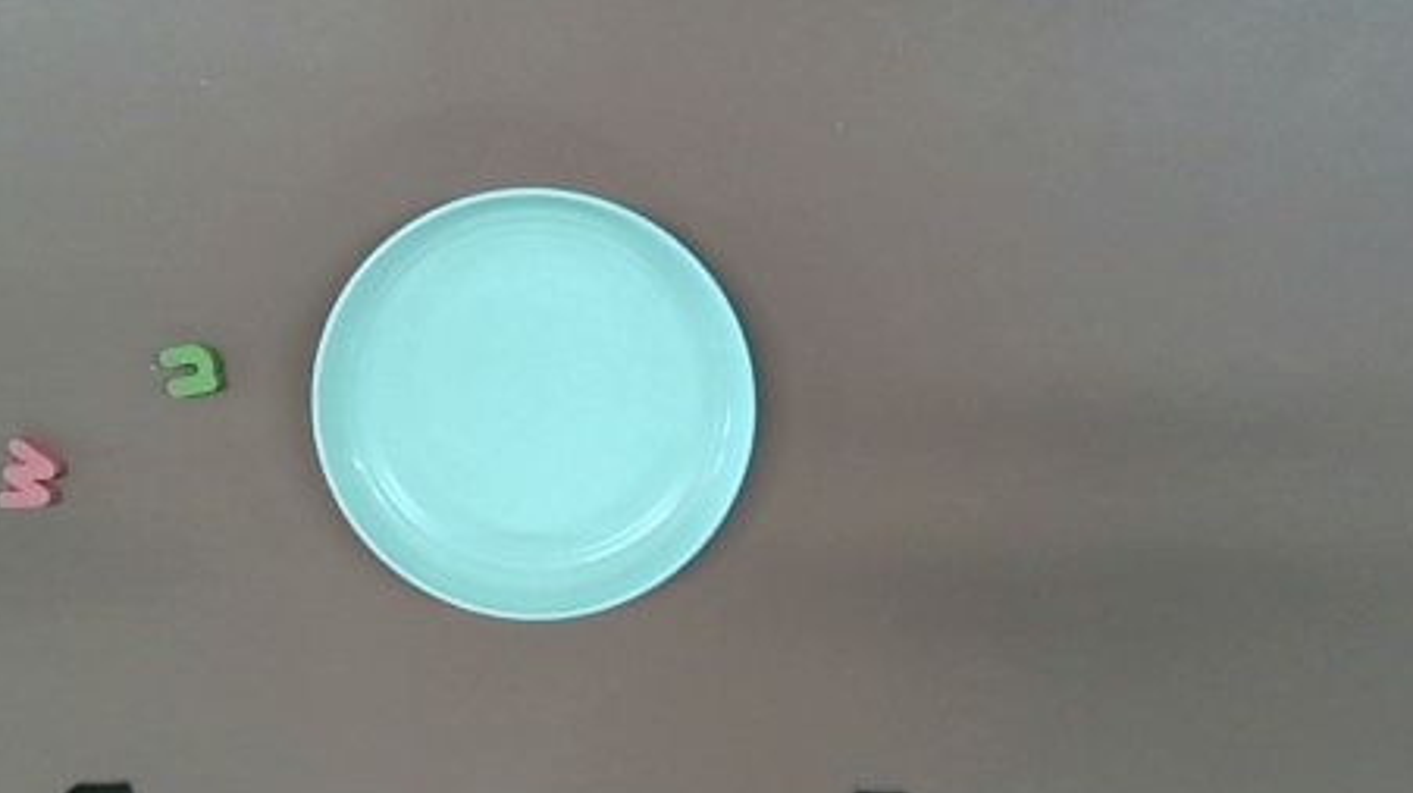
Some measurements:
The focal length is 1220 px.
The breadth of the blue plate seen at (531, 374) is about 197 mm.
